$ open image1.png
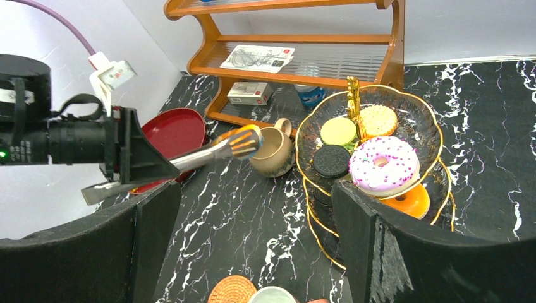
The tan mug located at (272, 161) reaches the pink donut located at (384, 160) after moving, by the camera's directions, 108 millimeters to the right, 8 millimeters up and 280 millimeters back.
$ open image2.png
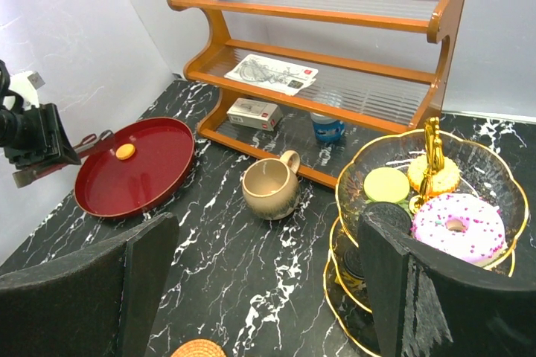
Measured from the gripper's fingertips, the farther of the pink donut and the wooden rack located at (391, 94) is the wooden rack.
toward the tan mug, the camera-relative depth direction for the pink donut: farther
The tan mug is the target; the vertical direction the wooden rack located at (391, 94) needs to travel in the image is down.
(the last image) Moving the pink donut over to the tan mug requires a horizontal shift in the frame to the left.
